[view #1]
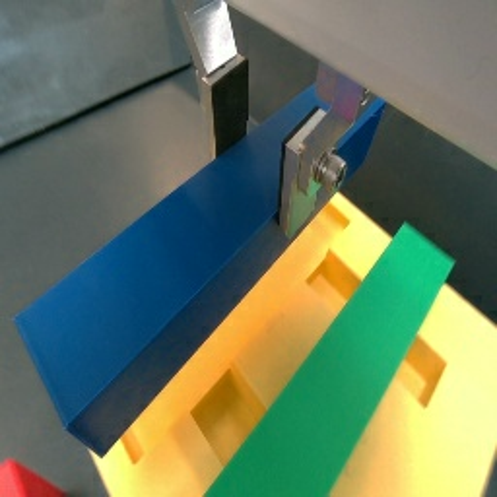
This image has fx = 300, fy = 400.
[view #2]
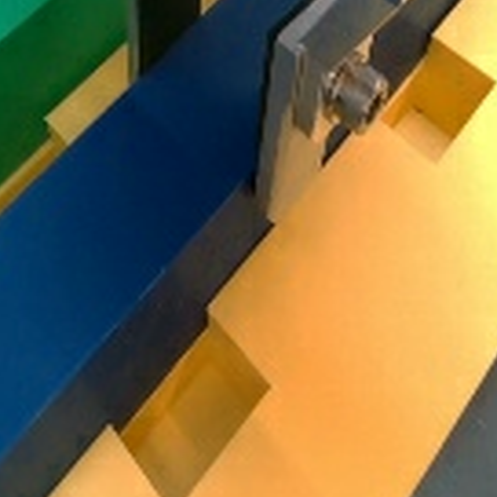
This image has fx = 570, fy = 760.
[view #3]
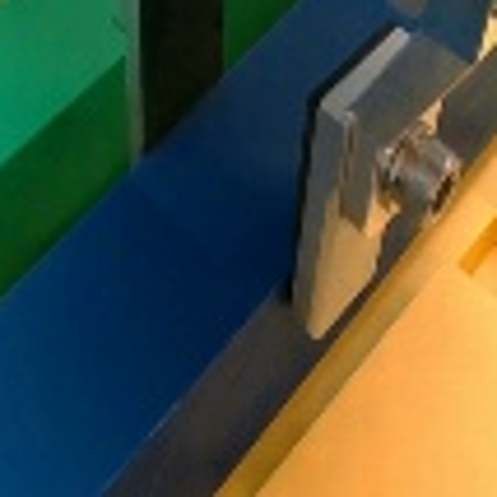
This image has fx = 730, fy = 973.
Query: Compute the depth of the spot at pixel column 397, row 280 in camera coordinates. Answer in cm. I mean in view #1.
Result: Seen from the camera, the spot at pixel column 397, row 280 lies at a depth of 18.8 cm.
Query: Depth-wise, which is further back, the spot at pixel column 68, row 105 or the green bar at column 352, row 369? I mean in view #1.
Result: Comparing the spot at pixel column 68, row 105 with the green bar at column 352, row 369, the object at greater depth is the spot at pixel column 68, row 105.
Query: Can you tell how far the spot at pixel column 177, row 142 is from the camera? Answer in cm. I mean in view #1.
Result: The depth of the spot at pixel column 177, row 142 is 37.1 cm.
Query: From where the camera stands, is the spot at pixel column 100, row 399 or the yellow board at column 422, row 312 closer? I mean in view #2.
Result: Checking the spot at pixel column 100, row 399 against the yellow board at column 422, row 312, the one with less depth is the spot at pixel column 100, row 399.
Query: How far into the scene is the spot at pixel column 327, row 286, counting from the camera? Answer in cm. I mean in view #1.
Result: The picture puts the spot at pixel column 327, row 286 at a depth of 24.7 cm.
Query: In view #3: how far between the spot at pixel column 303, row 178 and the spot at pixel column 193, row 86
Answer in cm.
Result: The spot at pixel column 303, row 178 and the spot at pixel column 193, row 86 are 4.2 cm apart.
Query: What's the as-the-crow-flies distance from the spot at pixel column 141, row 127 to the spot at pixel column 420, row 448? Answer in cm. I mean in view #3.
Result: Straight-line distance, the spot at pixel column 141, row 127 to the spot at pixel column 420, row 448: 7.8 cm.
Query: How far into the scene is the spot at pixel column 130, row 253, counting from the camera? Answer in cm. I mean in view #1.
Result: The camera sees the spot at pixel column 130, row 253 at a depth of 11.6 cm.
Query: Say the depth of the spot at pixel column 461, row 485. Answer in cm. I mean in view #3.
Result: The camera is separated from the spot at pixel column 461, row 485 by 15.3 cm.
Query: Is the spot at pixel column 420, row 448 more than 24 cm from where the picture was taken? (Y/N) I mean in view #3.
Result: N
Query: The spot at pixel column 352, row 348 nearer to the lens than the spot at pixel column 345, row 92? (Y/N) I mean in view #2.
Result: N
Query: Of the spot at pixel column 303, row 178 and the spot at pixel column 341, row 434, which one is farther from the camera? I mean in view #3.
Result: Checking the spot at pixel column 341, row 434 against the spot at pixel column 303, row 178, the farther from the camera turns out to be the spot at pixel column 341, row 434.
